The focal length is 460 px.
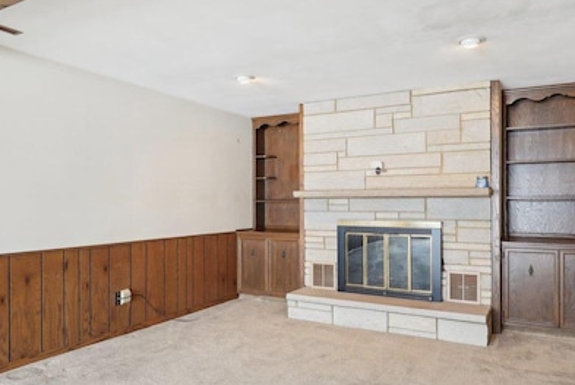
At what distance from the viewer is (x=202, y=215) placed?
17.0 feet

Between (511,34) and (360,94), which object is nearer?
(511,34)

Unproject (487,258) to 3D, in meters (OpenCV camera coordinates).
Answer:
(1.85, 0.61, 4.23)

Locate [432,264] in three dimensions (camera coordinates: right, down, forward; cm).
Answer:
(139, 69, 441)

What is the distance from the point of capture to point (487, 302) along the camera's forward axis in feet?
13.8

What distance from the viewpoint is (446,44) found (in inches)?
129

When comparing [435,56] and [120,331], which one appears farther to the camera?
[120,331]

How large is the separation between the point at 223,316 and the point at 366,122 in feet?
8.21

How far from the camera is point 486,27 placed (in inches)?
116

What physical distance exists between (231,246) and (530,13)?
3926 millimetres

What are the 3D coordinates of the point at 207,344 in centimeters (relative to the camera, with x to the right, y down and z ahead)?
(-67, 128, 386)

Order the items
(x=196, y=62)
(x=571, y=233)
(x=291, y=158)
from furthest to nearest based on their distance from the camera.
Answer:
(x=291, y=158) → (x=571, y=233) → (x=196, y=62)

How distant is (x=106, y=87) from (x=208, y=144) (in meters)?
1.40

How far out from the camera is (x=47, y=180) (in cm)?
363

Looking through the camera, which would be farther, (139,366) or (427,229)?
(427,229)

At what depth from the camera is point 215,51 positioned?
345 cm

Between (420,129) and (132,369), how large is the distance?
130 inches

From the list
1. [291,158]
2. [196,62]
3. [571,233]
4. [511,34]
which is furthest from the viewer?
[291,158]

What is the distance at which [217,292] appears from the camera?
17.5ft

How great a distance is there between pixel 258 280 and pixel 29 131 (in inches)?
118

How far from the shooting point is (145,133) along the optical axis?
4514 millimetres

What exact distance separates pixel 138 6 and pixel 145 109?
194 cm

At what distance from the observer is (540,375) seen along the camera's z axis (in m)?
3.14
